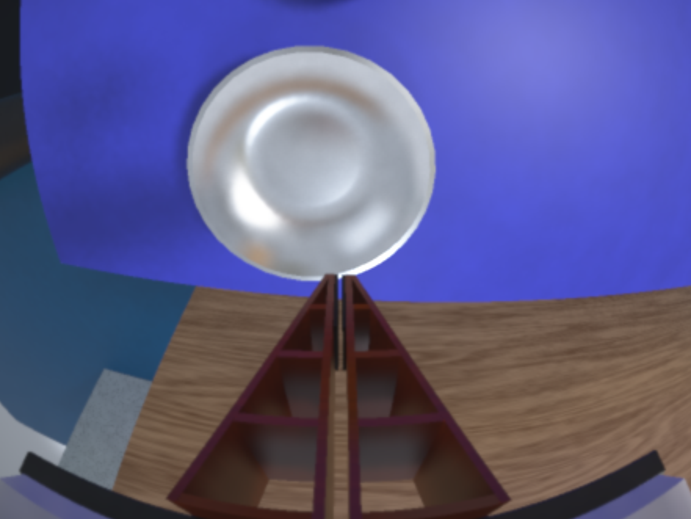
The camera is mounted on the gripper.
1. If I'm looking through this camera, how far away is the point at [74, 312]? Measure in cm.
150.7 cm
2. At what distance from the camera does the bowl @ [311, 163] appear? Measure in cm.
18.6 cm
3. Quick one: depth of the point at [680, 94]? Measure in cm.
15.7 cm
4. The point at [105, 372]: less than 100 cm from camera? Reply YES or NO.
NO
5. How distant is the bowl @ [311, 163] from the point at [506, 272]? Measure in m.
0.170 m
